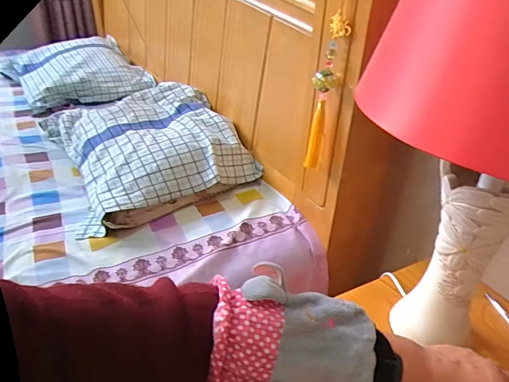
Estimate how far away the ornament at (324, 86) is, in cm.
64.7
